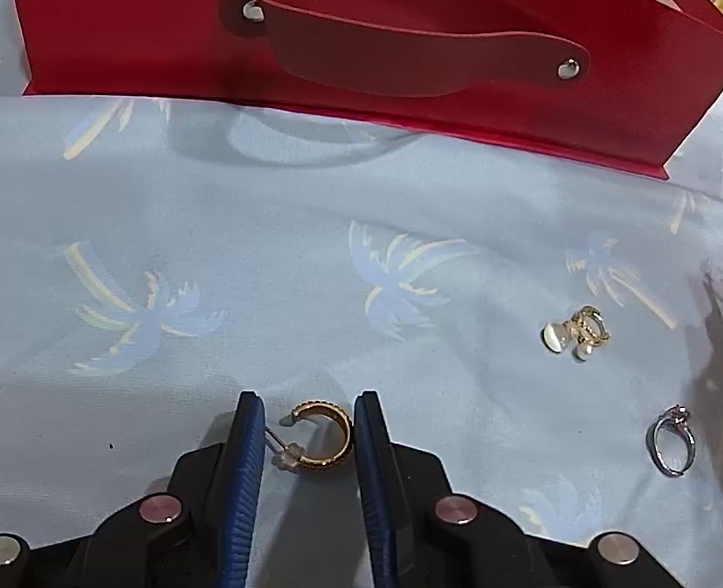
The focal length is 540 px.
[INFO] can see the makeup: No
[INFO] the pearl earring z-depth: 173 millimeters
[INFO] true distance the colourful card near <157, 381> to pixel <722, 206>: No colourful card in view
